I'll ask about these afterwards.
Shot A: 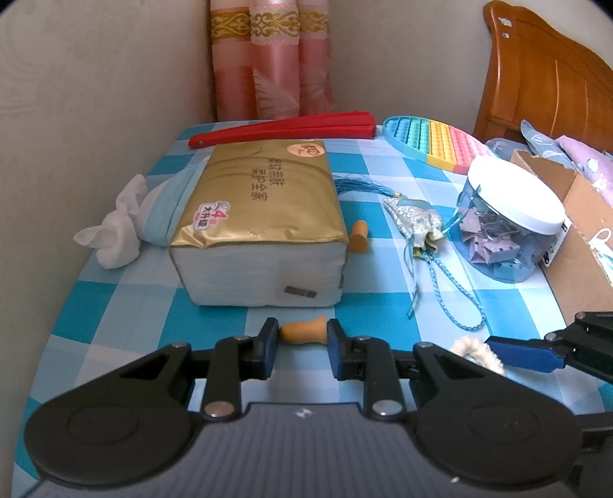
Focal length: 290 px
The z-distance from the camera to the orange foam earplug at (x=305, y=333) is 15.9 cm.
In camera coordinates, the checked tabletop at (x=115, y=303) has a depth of 18.1 cm.
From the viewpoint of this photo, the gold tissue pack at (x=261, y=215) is 15.5 cm away.
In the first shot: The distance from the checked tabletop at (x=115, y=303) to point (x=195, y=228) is 10.4 cm.
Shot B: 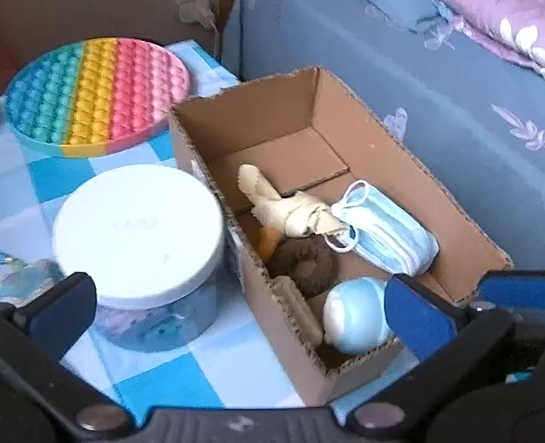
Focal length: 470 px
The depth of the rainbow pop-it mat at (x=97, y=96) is 44.1 cm.
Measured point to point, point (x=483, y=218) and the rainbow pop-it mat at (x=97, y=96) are 57.9 cm apart.
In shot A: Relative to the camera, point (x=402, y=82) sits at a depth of 93.2 cm.
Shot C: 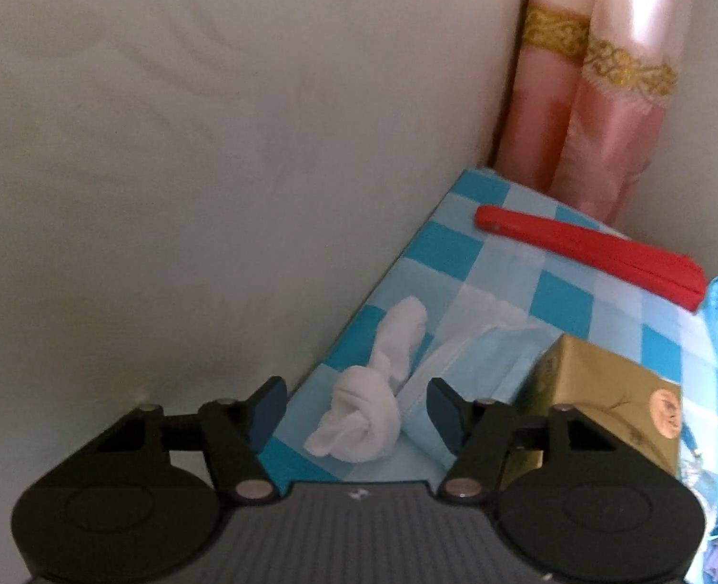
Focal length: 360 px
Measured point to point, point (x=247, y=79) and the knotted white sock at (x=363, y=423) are 15.2 cm apart.
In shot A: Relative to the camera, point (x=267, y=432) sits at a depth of 5.1 cm.
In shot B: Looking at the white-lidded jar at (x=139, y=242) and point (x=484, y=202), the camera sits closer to the white-lidded jar at (x=139, y=242).
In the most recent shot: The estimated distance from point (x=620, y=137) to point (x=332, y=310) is 38.9 cm.
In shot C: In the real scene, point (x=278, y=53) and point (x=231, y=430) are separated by 10.8 cm, point to point.
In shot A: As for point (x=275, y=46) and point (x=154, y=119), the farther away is point (x=275, y=46).
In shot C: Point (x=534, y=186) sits 48.0 cm from the camera.
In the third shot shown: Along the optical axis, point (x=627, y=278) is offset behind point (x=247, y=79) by 19.0 cm.
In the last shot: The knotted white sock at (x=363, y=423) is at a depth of 16.4 cm.
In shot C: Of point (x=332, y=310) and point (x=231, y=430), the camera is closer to point (x=231, y=430).
